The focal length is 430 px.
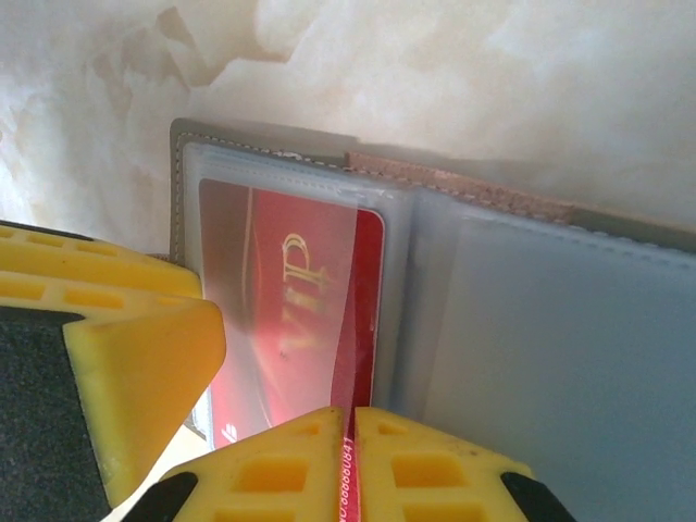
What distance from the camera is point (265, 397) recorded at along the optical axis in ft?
0.365

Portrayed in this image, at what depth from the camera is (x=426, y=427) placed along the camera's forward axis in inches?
3.08

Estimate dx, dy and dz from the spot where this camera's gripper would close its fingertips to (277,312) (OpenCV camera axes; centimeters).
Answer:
(-1.7, -2.4, 0.9)

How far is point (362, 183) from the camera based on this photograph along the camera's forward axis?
0.267ft

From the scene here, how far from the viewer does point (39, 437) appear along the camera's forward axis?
6.6cm

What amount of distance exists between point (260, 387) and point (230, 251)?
0.119ft

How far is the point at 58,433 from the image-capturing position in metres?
0.067

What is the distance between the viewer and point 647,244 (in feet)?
0.193

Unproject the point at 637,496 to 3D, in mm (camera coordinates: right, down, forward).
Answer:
(46, 37, 67)

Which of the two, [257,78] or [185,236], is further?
[185,236]

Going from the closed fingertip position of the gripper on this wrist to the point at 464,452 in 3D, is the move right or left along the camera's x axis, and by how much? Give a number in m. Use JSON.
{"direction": "right", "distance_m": 0.018}

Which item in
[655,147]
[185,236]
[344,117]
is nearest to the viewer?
[655,147]

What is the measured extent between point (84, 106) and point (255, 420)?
4.61 inches

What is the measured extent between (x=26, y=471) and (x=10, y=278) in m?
0.034

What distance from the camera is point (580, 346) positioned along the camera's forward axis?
6.6 centimetres

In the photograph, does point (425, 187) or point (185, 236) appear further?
point (185, 236)

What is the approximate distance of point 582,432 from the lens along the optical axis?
6.9 cm

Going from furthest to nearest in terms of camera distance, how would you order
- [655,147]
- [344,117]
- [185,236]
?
1. [185,236]
2. [344,117]
3. [655,147]

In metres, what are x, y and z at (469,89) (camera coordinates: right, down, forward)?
(0.021, -0.030, 0.073)

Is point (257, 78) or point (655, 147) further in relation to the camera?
point (257, 78)

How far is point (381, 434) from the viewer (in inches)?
3.01

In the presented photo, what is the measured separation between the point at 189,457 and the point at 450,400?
0.123 meters

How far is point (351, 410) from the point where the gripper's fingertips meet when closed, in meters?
0.004

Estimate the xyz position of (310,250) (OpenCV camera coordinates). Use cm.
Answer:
(-0.8, -0.3, 9.2)

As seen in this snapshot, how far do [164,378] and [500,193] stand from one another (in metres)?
0.071

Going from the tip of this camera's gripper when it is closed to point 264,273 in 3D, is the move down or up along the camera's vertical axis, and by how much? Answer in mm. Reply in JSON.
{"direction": "up", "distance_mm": 33}
